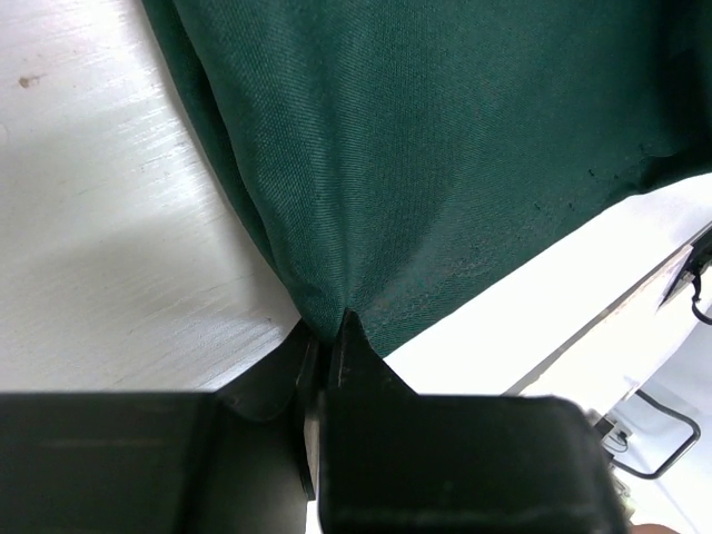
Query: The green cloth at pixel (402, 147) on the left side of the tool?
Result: No.
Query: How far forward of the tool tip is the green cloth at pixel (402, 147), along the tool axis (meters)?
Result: About 0.028 meters.
